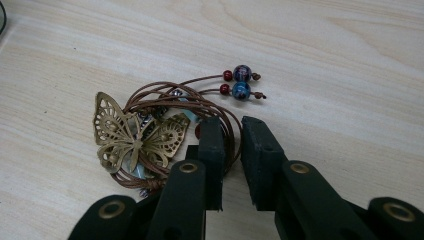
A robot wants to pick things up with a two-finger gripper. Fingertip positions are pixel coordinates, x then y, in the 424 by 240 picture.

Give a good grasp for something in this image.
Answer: [[239, 54], [244, 122]]

